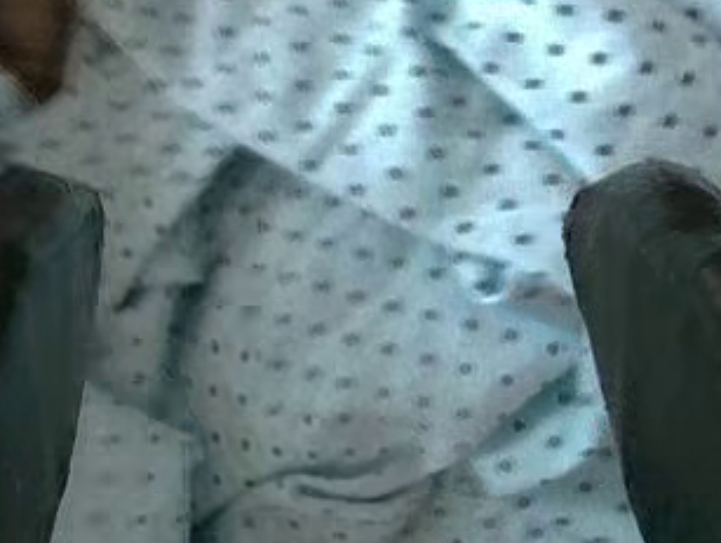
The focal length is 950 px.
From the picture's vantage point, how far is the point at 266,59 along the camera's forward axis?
15.9 centimetres

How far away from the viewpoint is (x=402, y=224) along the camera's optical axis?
6.03 inches

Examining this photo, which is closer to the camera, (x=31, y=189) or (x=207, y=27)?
(x=31, y=189)

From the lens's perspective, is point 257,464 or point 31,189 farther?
point 257,464

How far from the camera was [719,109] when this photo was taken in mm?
149

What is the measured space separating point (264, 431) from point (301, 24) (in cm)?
6.9

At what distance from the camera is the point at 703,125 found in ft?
0.489

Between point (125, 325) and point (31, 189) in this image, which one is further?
point (125, 325)

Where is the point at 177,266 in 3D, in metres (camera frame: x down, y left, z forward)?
(-0.001, 0.032, 0.165)

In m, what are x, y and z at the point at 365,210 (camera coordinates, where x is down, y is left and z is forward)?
(-0.010, 0.000, 0.158)

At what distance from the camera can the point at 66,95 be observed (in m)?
0.167

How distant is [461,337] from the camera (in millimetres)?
158

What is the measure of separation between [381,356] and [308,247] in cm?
2.1

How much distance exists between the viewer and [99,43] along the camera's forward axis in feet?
0.546

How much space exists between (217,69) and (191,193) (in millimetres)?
22

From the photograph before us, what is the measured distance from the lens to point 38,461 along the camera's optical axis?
0.259ft

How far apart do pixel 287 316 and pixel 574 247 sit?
6.4 cm

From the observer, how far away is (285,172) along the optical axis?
0.162 metres

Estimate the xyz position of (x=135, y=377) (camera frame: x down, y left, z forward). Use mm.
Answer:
(18, 39, 164)

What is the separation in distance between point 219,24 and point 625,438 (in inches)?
3.93

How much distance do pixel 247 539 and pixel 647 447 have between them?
0.303 ft
